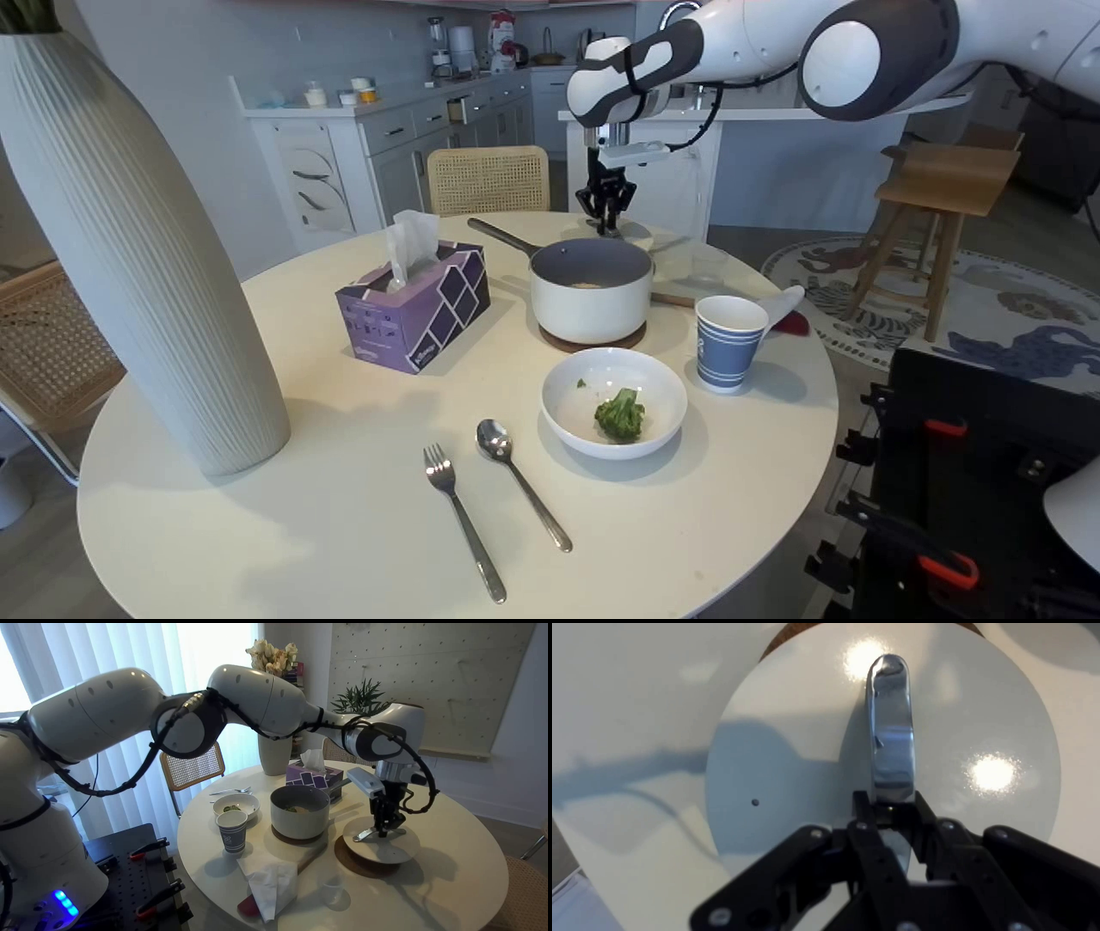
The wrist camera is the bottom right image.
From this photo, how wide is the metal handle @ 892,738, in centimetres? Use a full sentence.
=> The real-world width of the metal handle @ 892,738 is close to 2.2 cm.
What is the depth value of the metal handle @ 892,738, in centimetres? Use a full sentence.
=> The metal handle @ 892,738 is at a depth of 15.7 cm.
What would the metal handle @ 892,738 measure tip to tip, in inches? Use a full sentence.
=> The longest visible dimension of the metal handle @ 892,738 is 3.0 in.
